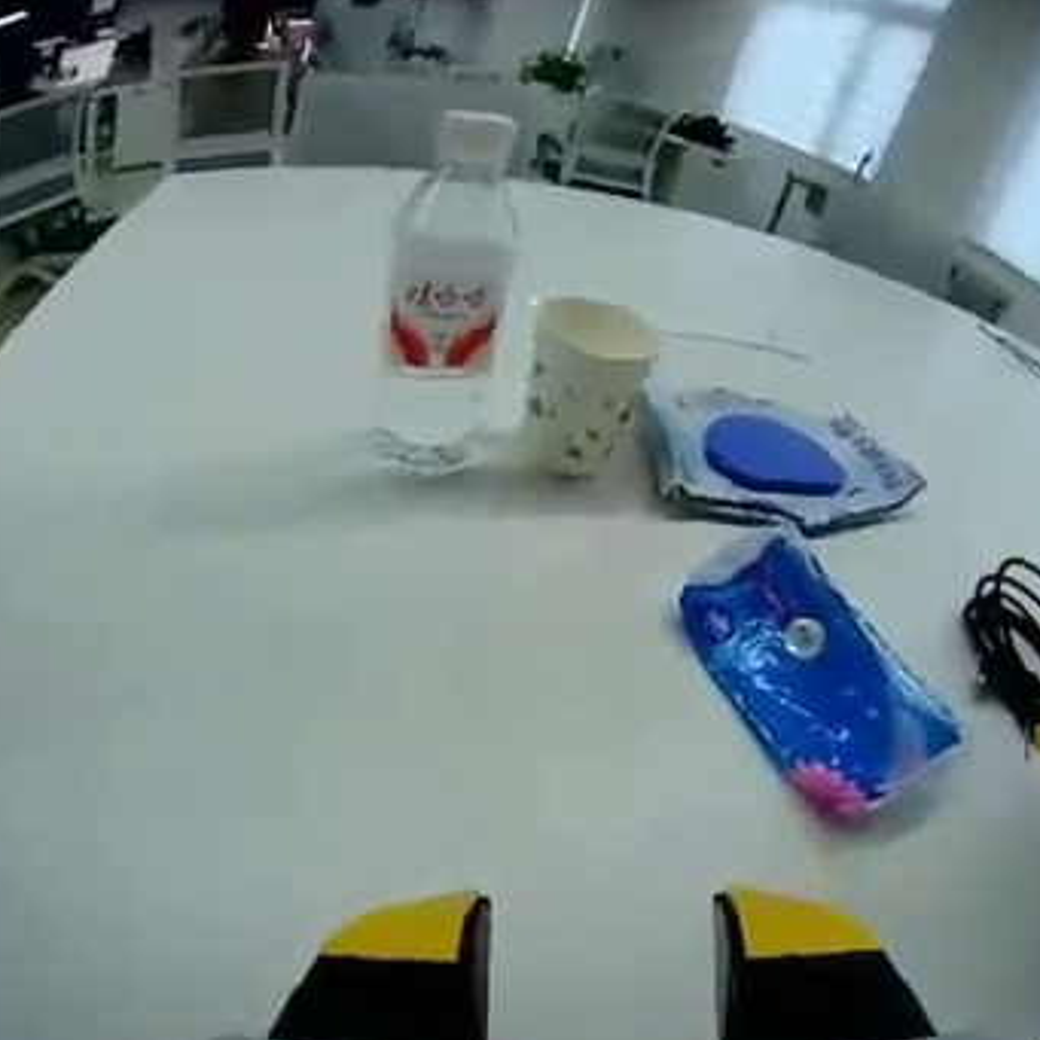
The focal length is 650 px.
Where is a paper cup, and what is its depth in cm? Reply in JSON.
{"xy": [596, 349], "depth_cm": 30.2}
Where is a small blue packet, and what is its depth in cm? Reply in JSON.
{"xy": [846, 721], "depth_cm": 25.6}
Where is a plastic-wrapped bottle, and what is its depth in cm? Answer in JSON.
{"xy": [452, 257], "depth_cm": 22.6}
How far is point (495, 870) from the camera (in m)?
0.194
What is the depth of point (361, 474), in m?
0.299
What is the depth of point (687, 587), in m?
0.290
